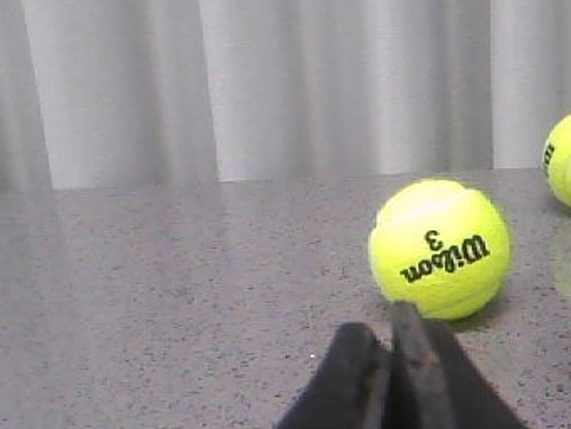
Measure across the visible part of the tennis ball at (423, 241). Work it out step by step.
Real span: about 6.6 cm
Edge pixels: (376, 221), (504, 276)
Span in pixels = sqrt((504 - 376)^2 + (276 - 221)^2) = 139 px
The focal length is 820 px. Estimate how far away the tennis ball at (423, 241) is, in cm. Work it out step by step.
Distance = focal length * real span / span in pixels = 820 * 6.6 / 139 = 38.9 cm
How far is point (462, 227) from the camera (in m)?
0.38
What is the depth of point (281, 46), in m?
0.68
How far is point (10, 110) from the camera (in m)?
0.70
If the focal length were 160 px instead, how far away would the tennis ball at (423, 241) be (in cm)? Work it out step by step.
Distance = focal length * real span / span in pixels = 160 * 6.6 / 139 = 7.6 cm
